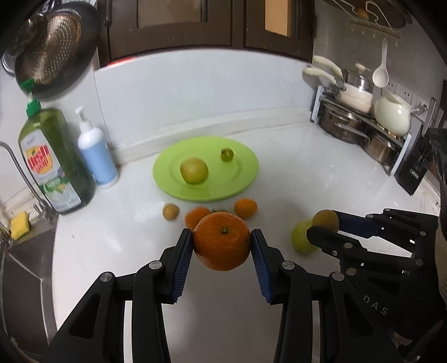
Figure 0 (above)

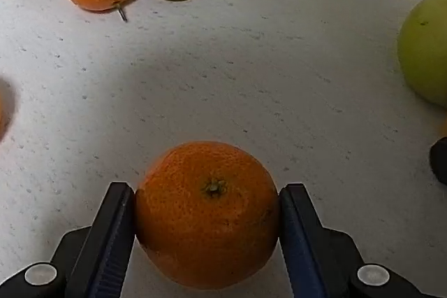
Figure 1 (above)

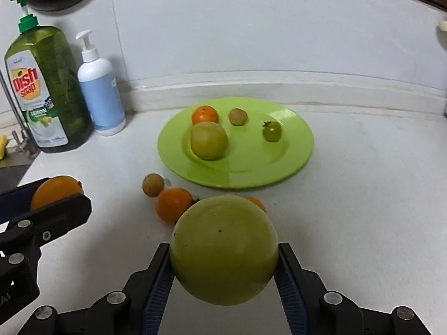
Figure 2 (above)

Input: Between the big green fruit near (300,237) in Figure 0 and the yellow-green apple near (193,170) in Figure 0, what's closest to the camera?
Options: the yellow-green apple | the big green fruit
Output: the big green fruit
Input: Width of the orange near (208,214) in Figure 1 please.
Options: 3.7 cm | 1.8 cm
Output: 3.7 cm
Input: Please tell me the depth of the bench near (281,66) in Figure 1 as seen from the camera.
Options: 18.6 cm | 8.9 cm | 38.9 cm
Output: 18.6 cm
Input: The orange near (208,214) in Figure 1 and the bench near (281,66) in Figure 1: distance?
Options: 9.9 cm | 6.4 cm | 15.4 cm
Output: 9.9 cm
